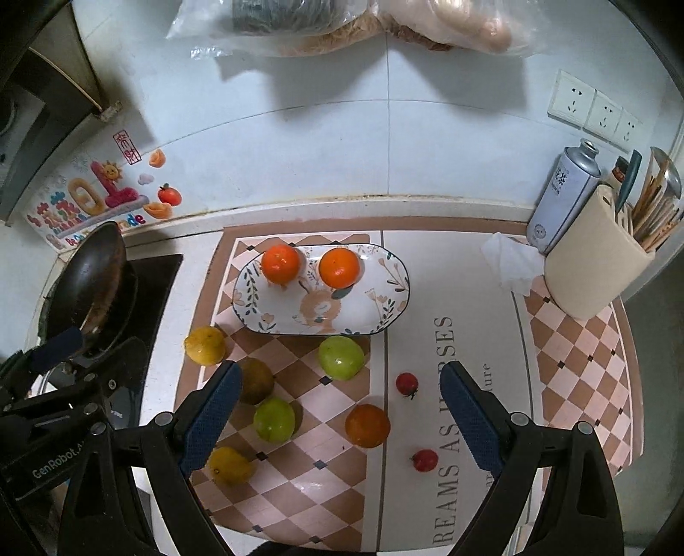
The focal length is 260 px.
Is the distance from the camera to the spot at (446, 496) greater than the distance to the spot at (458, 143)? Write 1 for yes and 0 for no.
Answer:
0
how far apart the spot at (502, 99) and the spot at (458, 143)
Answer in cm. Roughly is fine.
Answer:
About 11 cm.
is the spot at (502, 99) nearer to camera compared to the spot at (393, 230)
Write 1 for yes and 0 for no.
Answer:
1
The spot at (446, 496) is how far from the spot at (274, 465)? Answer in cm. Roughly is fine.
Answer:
About 24 cm.
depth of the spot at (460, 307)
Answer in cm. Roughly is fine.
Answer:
About 38 cm.
